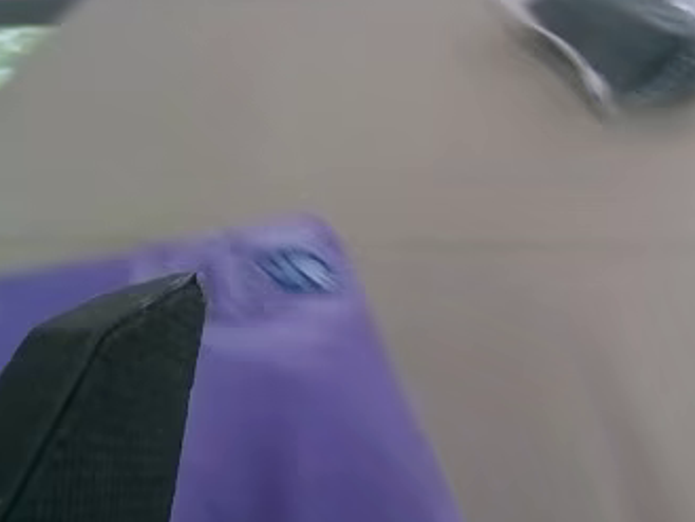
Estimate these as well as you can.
**Question:** Tell me the distance from the viewpoint to the point at <334, 320>.
**Answer:** About 19.1 cm

**Question:** Tell me the distance from the viewpoint to the point at <85, 392>.
**Answer:** About 7.2 cm

**Question:** Tell me the distance from the viewpoint to the point at <32, 489>.
**Answer:** About 6.4 cm

**Question:** Tell me the distance from the viewpoint to the point at <172, 288>.
**Answer:** About 9.7 cm

